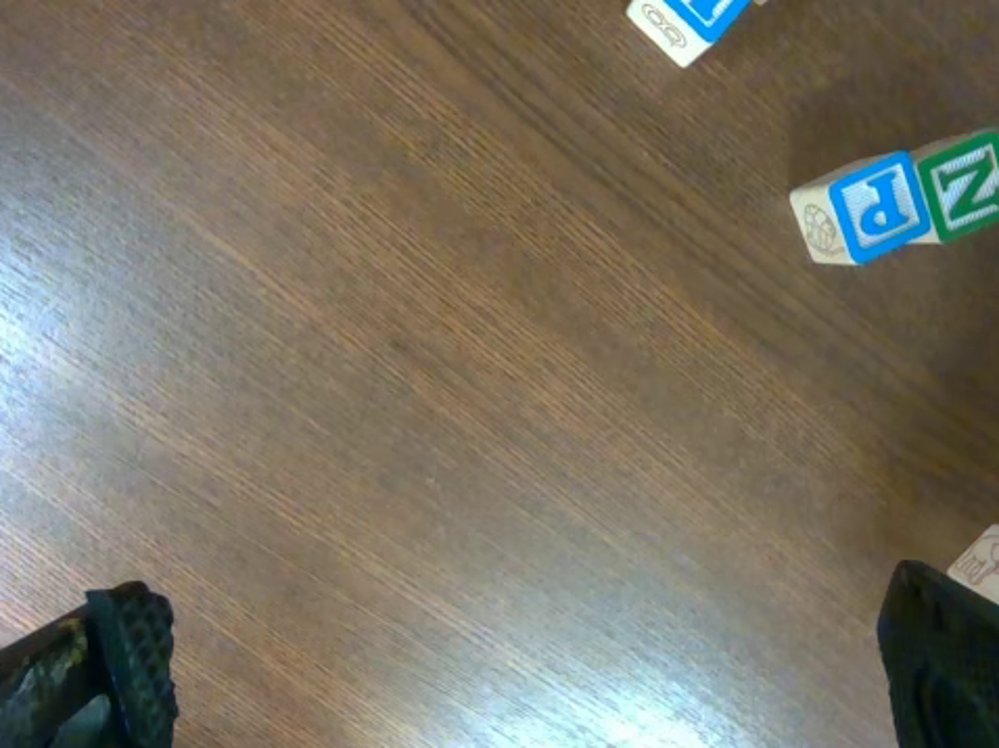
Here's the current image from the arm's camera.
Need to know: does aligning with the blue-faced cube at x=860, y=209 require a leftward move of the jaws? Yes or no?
no
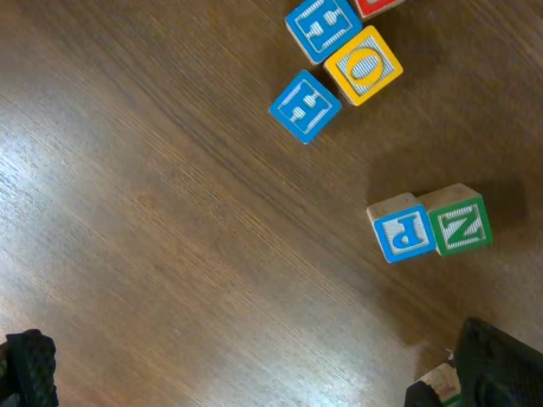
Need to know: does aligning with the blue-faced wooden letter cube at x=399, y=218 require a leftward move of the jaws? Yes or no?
no
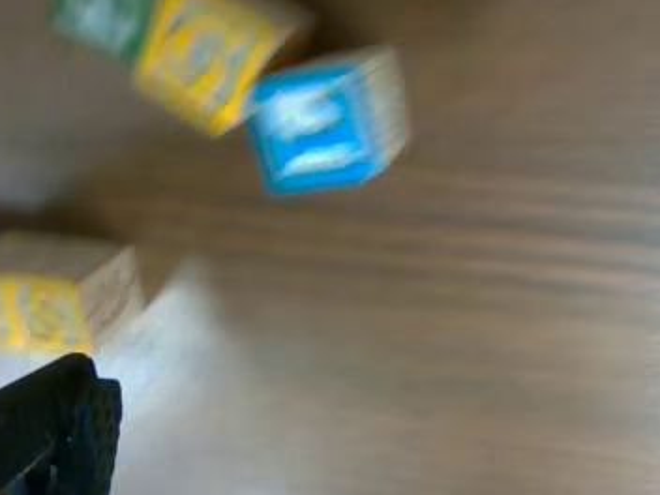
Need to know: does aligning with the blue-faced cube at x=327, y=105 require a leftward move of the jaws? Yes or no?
yes
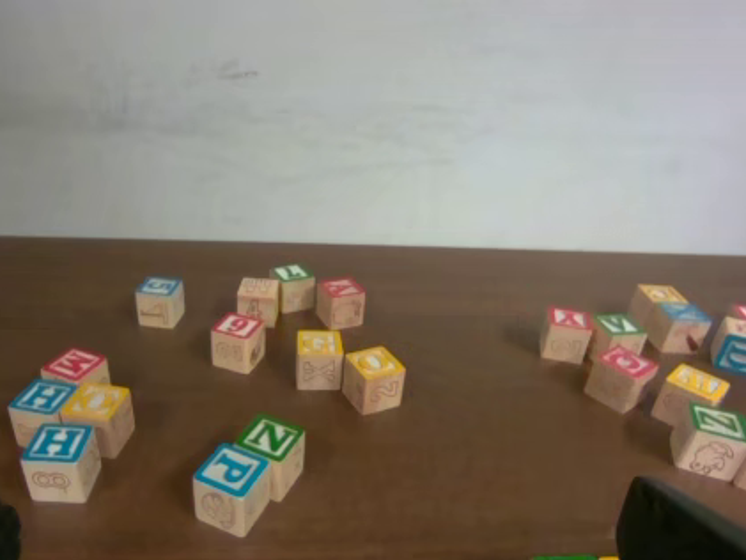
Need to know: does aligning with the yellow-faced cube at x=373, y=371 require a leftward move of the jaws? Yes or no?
no
